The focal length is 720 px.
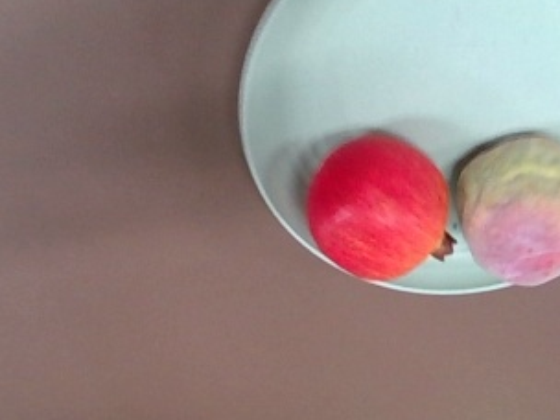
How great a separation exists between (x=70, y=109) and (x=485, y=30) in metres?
0.236

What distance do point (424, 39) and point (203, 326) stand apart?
257 mm

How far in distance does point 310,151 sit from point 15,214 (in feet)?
0.674

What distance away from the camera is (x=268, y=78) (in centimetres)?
38.7

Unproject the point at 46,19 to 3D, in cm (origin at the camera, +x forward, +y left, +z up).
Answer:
(39.6, 12.6, 10.2)

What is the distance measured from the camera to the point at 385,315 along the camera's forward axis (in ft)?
1.601

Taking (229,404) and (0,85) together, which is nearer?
(0,85)

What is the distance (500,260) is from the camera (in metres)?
0.375

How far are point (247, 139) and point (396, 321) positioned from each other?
0.178 m

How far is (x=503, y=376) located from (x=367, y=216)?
0.745ft

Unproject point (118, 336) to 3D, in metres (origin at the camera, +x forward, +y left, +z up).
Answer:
(0.530, 0.121, -0.095)

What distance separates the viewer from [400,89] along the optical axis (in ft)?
1.289

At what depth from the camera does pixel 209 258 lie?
0.478m

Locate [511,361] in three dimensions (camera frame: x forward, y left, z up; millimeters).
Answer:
(497, -164, -108)

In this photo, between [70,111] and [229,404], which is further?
[229,404]

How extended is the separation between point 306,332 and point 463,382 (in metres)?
0.123

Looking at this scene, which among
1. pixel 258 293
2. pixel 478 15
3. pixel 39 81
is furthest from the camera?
pixel 258 293

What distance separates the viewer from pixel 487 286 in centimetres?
43.3

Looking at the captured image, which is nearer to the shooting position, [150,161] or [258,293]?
[150,161]

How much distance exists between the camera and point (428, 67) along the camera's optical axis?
0.384m

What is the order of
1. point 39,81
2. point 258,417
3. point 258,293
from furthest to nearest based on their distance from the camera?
1. point 258,417
2. point 258,293
3. point 39,81

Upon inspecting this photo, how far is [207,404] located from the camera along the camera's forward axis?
22.17 inches

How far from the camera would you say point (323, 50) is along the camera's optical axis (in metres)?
0.385
